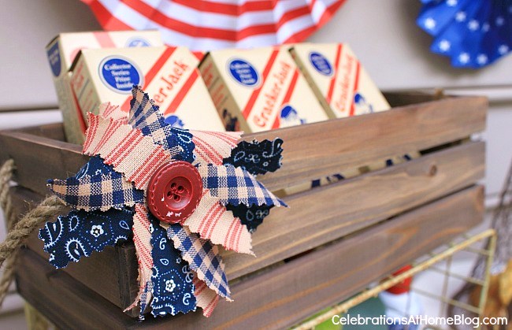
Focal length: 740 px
1. Width across the fabric pinwheel near (165,204), please. Give it in cm. Roughly is fine. Answer in JSON.
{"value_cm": 10}
2. The pinwheel petal near (142,256) is how far from the fabric pinwheel near (165,204)? Give it in cm. Roughly is fine. Answer in JSON.
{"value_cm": 2}
